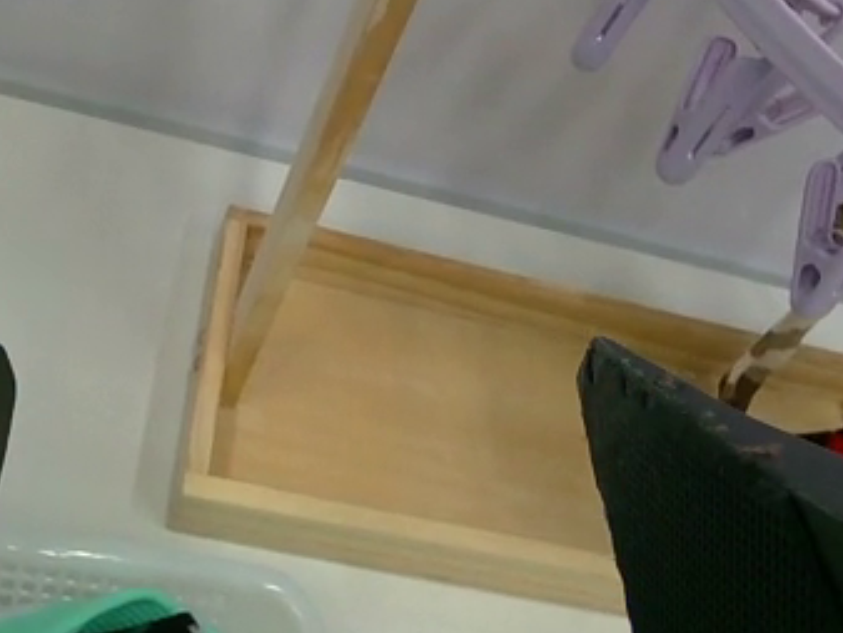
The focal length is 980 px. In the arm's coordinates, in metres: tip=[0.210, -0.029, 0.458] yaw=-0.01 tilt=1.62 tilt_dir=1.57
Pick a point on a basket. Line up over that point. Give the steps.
Basket: at (105, 579)
Spot straight below the gripper: below the picture
Error right in the picture ≈ 0.004 m
Error up in the picture ≈ 0.116 m
Picture right, in the arm's axes = (cos(yaw), sin(yaw)) = (cos(-0.01), sin(-0.01)) = (1.000, -0.010)
Picture up, in the arm's axes = (-sin(yaw), cos(yaw)) = (0.010, 1.000)
Move = error right · picture right + error up · picture up = 0.004 · (1.000, -0.010) + 0.116 · (0.010, 1.000) = (0.005, 0.116) m
Goal = tip + move = (0.210, -0.029) + (0.005, 0.116) = (0.215, 0.087) m
Distance to move = √(0.005² + 0.116²) = 0.116 m
Lined up before the move (within 0.02 m)? 0.116 ≥ 0.02, so no
